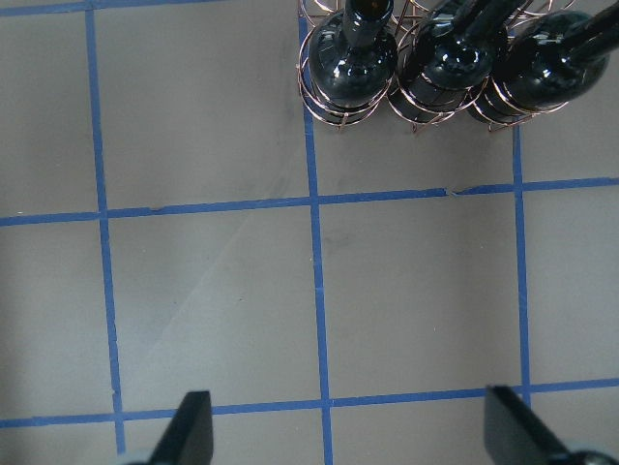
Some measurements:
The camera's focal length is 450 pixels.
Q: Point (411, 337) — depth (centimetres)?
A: 52.9 cm.
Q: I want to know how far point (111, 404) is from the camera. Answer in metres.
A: 0.531 m.
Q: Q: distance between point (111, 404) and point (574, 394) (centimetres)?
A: 55.4 cm.
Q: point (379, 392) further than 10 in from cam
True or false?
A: True.
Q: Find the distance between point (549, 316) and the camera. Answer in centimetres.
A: 52.9 cm.
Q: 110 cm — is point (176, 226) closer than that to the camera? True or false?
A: True.
